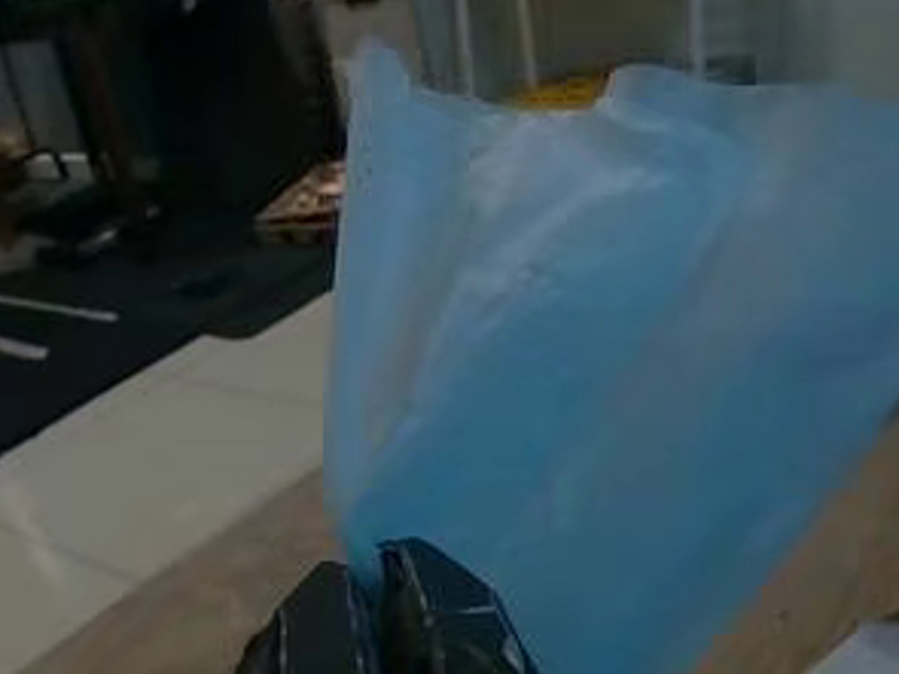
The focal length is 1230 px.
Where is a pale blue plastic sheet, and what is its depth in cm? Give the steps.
Location: (635, 324)
Edges: (334, 374), (873, 439)
Size in pixels = sqrt((873 - 334)^2 + (439 - 374)^2) = 543 px
Physical size ≈ 5.4 cm
Distance from the camera = focal length * physical size / size in pixels = 1230 * 5.4 / 543 = 12.2 cm
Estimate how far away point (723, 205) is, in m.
0.130
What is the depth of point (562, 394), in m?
0.126
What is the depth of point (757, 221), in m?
0.129
